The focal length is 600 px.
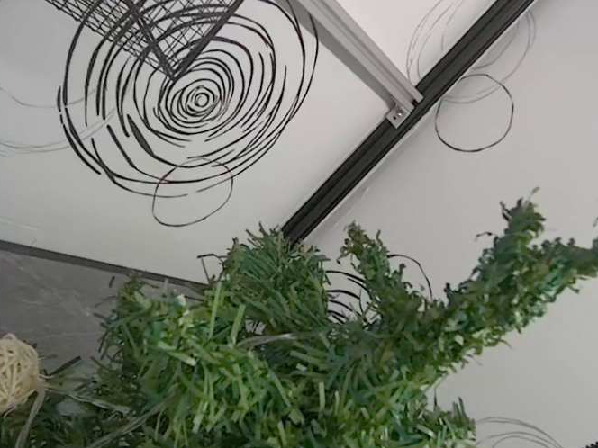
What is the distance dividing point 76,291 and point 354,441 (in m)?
0.57

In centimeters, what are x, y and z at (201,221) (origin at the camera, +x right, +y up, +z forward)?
(-14.0, 0.3, 88.7)

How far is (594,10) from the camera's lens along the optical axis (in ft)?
2.71

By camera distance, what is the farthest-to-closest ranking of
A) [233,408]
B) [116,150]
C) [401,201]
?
[401,201] > [116,150] > [233,408]

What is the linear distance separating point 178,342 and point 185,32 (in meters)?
0.54

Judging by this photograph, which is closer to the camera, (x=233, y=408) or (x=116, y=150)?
(x=233, y=408)

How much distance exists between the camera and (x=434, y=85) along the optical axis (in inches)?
36.08

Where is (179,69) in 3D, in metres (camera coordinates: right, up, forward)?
(-0.086, 0.105, 0.442)

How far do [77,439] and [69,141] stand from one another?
45.5cm

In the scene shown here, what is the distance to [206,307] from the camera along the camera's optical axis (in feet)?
0.65

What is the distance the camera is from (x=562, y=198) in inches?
31.44

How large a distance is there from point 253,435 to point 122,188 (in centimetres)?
60.8

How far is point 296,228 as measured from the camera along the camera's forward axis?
0.99 metres

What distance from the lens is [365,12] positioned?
76.6 centimetres

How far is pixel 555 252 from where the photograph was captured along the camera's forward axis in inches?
7.72

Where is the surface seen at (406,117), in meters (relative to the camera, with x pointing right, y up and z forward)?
(0.170, 0.156, 0.933)

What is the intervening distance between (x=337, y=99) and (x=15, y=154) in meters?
0.42

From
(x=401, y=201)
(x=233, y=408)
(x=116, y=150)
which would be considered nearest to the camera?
(x=233, y=408)

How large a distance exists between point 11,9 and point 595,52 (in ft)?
2.36

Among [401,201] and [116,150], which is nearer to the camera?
[116,150]

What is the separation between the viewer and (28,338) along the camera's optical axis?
2.008 ft

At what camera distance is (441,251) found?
2.876 ft
